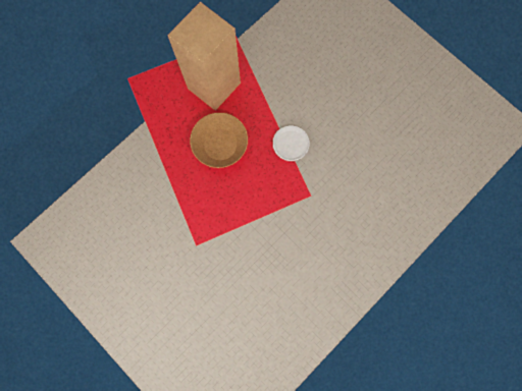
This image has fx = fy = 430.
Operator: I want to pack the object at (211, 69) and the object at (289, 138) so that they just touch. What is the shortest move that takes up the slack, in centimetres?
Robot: 15.7 cm
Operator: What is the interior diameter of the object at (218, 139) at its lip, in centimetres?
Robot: 13.4 cm
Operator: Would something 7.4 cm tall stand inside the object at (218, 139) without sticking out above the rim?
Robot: no
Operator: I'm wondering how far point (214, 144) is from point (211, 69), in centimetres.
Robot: 20.6 cm
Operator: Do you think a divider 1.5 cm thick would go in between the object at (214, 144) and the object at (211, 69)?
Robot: yes
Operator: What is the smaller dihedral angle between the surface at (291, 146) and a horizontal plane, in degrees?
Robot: 0°
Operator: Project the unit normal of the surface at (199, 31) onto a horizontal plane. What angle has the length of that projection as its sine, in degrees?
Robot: 0°
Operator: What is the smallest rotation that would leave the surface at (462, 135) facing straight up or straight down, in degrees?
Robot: 0°
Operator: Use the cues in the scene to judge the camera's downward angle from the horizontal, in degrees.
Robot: 79°
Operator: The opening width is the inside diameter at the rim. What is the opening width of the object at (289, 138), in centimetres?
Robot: 8.5 cm
